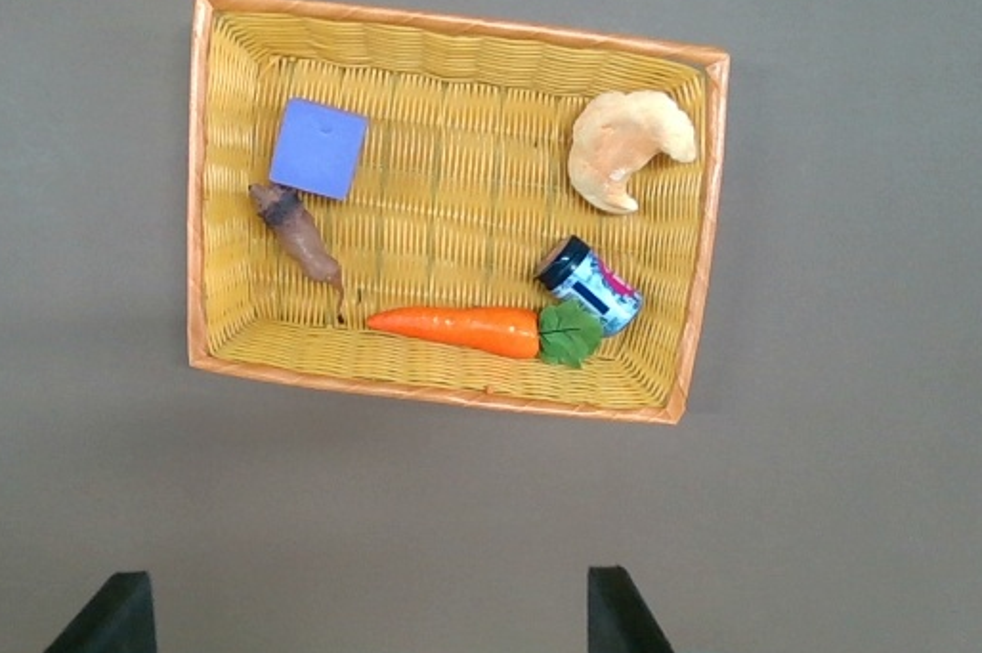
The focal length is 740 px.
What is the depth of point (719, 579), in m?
0.668
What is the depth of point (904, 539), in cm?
65.8
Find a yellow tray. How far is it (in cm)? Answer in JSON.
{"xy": [463, 197], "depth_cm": 61.3}
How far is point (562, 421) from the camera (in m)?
0.646
